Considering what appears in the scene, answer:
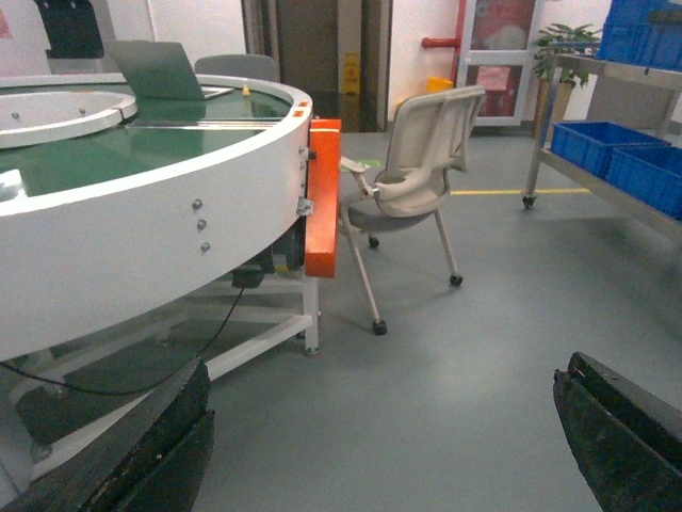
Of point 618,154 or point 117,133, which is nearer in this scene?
point 117,133

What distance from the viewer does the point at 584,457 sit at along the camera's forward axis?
92 mm

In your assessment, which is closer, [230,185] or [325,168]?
[230,185]

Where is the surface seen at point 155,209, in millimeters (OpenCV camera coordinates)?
(-336, -99, 738)

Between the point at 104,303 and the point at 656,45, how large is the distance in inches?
90.40

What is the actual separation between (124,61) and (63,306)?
1212 millimetres

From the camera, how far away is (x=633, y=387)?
0.292 ft

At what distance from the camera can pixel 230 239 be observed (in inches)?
35.07

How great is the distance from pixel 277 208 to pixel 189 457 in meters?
0.96

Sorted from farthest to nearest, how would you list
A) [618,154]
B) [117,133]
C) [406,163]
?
[618,154]
[406,163]
[117,133]

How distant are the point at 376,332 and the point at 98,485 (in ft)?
5.32

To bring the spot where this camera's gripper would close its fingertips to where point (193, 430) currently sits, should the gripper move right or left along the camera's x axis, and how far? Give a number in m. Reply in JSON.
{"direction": "left", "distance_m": 0.042}

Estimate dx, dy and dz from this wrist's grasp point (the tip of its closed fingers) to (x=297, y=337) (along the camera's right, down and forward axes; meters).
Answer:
(-0.213, 0.249, 1.562)

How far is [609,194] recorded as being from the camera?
198.6 centimetres

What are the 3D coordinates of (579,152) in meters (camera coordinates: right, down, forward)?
(1.179, -0.597, 2.218)

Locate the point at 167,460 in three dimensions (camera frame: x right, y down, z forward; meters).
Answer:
(-0.035, 0.037, 0.082)

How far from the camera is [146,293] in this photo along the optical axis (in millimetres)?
778

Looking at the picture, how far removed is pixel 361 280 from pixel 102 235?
105.2cm

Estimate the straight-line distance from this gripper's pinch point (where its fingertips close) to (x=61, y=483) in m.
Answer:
0.06

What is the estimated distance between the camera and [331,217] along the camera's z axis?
3.840 feet

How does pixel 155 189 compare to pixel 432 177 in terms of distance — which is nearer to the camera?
pixel 155 189

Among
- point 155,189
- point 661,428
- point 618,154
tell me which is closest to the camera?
point 661,428

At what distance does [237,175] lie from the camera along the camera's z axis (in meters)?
0.86

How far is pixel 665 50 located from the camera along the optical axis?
1.80 meters

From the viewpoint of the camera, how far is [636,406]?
81 millimetres

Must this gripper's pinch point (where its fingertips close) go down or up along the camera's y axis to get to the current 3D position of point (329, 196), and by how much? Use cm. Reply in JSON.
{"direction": "up", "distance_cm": 21.5}

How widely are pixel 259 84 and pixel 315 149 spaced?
2.482ft
